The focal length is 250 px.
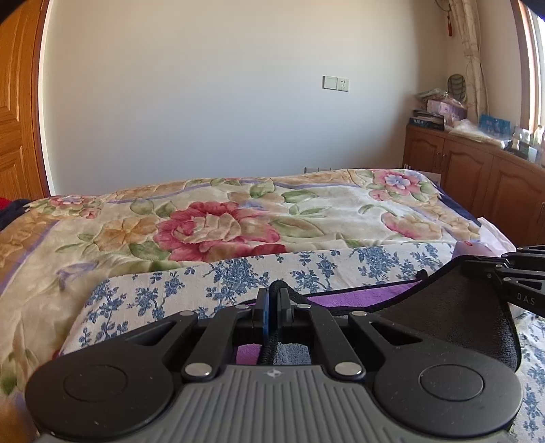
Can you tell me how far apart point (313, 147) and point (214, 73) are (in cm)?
74.1

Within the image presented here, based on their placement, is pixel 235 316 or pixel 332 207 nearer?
pixel 235 316

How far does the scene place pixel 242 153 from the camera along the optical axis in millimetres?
1421

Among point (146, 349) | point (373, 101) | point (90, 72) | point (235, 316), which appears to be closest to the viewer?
point (146, 349)

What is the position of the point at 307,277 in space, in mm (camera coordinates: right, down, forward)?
(45, 59, 353)

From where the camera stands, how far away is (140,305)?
284mm

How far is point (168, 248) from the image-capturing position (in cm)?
44.4

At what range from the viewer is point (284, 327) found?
0.10 metres

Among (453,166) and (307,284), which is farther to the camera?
(453,166)

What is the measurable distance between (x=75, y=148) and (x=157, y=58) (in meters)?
0.75

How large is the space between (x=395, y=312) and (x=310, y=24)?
158.9 cm

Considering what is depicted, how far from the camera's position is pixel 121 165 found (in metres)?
1.28

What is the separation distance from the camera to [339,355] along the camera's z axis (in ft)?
0.21

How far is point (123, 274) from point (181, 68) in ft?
4.18

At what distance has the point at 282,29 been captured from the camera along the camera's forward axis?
43.07 inches

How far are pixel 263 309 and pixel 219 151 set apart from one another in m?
1.42

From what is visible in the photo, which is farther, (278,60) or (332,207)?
(278,60)

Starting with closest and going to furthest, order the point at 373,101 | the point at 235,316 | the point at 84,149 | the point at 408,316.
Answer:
the point at 235,316
the point at 408,316
the point at 84,149
the point at 373,101

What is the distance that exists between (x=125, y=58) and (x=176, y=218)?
48.22 inches

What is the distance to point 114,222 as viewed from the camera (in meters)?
0.53

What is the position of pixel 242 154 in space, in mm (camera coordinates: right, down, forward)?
(-193, -473, 1426)

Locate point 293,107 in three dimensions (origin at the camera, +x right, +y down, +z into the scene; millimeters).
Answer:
(105, -747, 1343)

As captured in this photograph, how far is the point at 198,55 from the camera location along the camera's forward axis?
42.90 inches
